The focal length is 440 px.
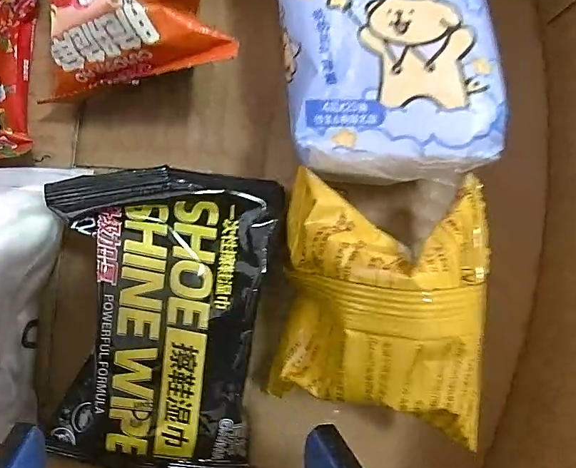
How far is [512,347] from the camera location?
0.171 metres

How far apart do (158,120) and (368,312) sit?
11.7 centimetres

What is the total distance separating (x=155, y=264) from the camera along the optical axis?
146mm

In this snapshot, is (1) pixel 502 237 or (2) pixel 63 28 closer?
(2) pixel 63 28

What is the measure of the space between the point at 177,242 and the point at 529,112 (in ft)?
0.541

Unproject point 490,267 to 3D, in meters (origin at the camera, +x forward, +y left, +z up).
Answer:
(0.174, -0.087, -0.010)

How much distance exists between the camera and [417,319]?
0.127 meters

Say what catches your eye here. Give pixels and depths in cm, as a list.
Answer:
- black wipes pack [170,323]: 14.7 cm
- yellow pack [384,302]: 12.8 cm
- blue tissue pack [387,52]: 13.7 cm

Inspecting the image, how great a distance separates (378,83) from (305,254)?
6.2 cm

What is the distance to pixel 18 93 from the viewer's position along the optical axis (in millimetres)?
156

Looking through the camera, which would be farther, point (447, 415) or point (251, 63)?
point (251, 63)

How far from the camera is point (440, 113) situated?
134 mm

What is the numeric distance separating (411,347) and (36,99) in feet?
0.613

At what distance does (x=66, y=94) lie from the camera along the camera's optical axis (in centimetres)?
15.9

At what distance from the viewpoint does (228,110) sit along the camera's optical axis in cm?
18.0

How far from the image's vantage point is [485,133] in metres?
0.132

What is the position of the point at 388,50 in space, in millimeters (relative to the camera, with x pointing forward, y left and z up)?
(136, -36, 61)

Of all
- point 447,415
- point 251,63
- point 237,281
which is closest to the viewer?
point 447,415
